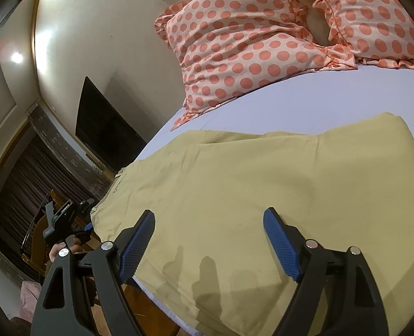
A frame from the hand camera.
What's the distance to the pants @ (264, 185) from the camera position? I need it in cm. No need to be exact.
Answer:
15 centimetres, roughly.
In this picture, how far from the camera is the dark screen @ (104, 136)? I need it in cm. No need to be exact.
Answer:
That's 96 centimetres.
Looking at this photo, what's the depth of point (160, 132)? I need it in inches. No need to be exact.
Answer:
Depth: 23 inches.
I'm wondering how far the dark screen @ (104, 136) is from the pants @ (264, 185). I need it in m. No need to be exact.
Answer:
My estimate is 1.13 metres.
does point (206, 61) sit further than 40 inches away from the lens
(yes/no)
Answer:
no
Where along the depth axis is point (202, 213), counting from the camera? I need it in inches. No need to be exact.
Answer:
I'd say 7 inches.
